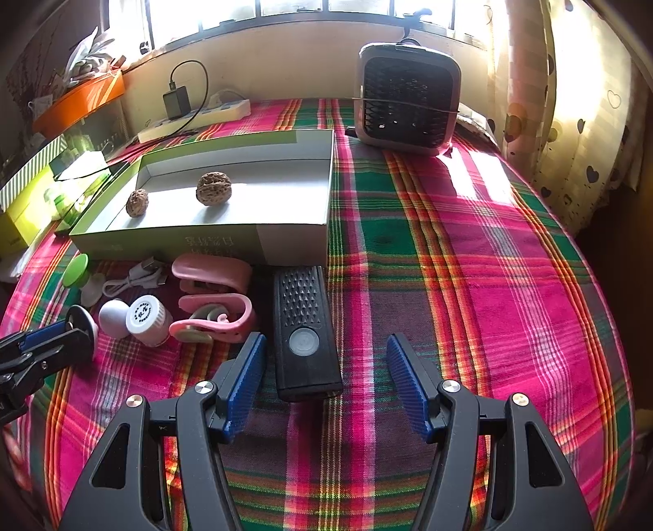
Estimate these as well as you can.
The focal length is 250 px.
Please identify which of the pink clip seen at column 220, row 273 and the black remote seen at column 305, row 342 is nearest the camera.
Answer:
black remote
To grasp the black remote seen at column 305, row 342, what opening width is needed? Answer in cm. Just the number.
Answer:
2.5
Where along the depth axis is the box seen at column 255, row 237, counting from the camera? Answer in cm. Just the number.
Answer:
13.6
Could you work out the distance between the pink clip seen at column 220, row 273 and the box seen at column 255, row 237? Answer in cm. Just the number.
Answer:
2.8
